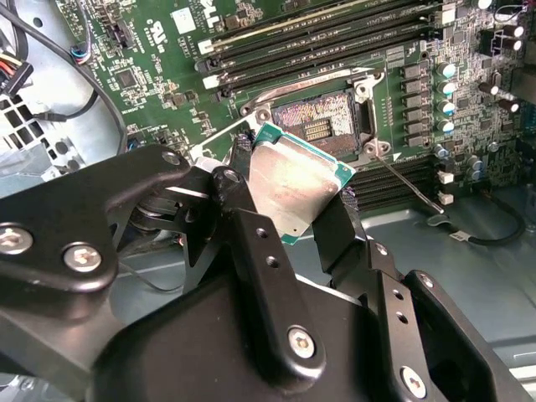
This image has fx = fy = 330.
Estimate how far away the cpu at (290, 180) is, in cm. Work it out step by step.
Real size ≈ 4.1 cm
Endpoints: (254, 148), (322, 208)
Size in the image = √((322 − 254)² + (208 − 148)²) = 91 px
Distance from the camera = focal length × real size ÷ size in the image = 330 × 4.1 ÷ 91 = 14.9 cm
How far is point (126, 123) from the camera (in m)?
0.247
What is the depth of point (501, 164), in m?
0.263
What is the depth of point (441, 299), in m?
0.106
